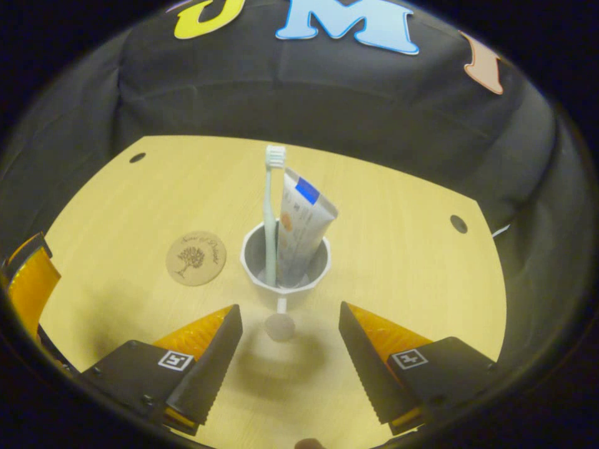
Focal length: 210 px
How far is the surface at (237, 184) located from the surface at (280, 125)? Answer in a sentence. The straight-line distance between the surface at (237, 184) and the surface at (280, 125) is 28.3 cm.
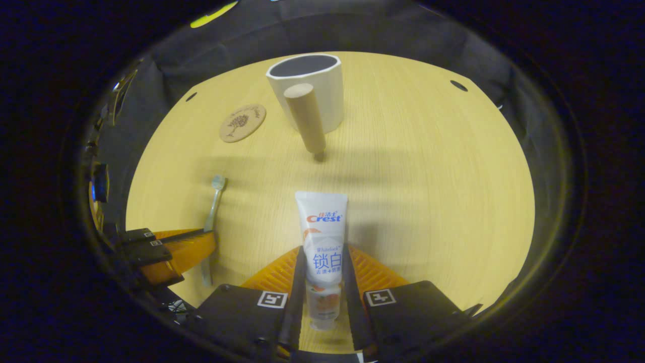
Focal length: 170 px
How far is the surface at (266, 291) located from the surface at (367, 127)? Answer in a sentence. The straight-line distance between the surface at (266, 291) and the surface at (367, 127) is 21.6 cm.
